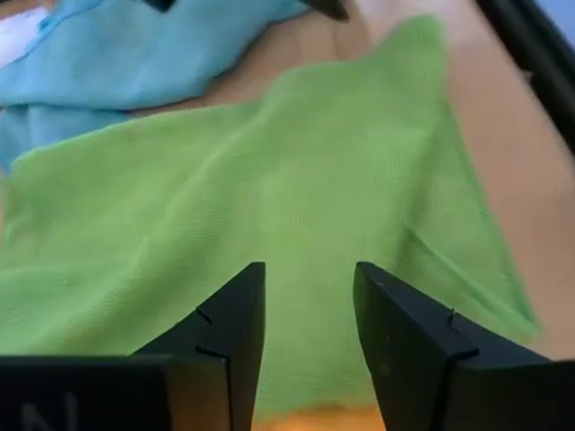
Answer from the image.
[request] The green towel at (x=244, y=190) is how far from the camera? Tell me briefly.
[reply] The depth of the green towel at (x=244, y=190) is 22.1 cm.
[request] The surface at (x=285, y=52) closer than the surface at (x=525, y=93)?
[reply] No
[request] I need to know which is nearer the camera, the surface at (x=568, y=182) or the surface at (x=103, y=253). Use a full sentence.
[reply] Of the surface at (x=568, y=182) and the surface at (x=103, y=253), the lower depth value goes to the surface at (x=568, y=182).
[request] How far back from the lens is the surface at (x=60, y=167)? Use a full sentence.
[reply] The range from the camera to the surface at (x=60, y=167) is 26.0 cm.
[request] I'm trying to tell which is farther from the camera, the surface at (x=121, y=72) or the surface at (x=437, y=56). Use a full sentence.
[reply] Measured from the camera, the farther of the surface at (x=121, y=72) and the surface at (x=437, y=56) is the surface at (x=121, y=72).
